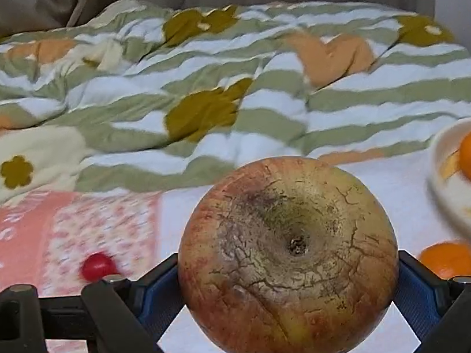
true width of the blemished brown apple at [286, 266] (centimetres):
6
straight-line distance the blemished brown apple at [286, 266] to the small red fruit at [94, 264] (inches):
10
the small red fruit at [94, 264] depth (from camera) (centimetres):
32
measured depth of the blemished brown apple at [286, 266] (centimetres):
11
